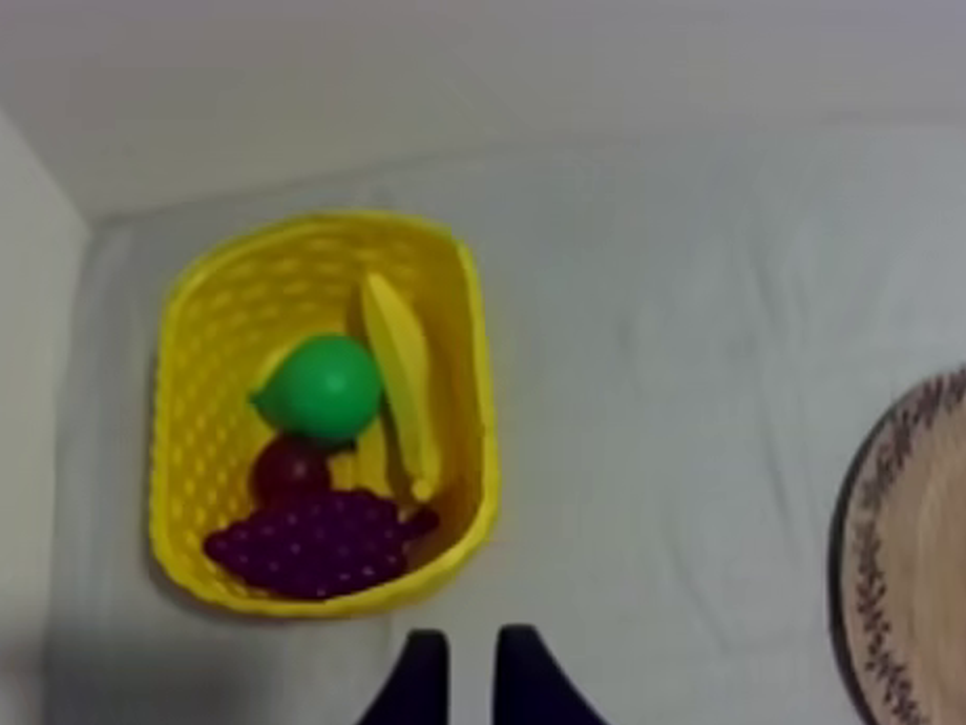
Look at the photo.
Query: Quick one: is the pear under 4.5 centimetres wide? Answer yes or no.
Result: No
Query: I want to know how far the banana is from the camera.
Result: 50 centimetres
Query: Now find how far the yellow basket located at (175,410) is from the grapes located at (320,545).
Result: 12 centimetres
